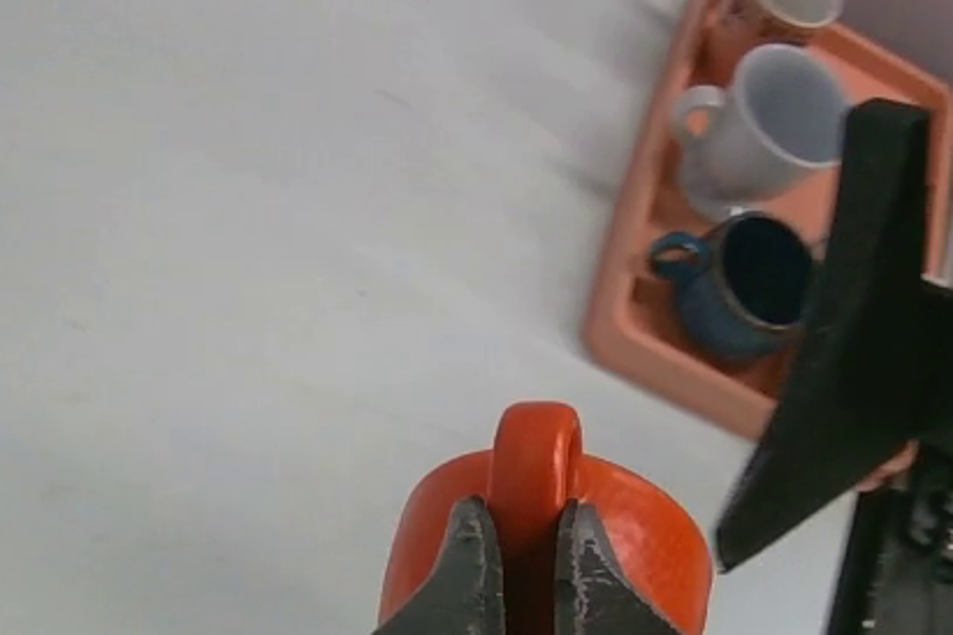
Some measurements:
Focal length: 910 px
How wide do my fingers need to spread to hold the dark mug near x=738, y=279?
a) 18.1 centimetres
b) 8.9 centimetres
b)
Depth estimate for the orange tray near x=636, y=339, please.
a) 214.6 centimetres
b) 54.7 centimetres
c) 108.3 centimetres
b)
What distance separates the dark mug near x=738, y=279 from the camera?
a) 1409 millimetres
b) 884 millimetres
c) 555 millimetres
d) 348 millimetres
c)
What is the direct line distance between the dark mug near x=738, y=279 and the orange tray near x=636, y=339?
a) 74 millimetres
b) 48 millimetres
a)
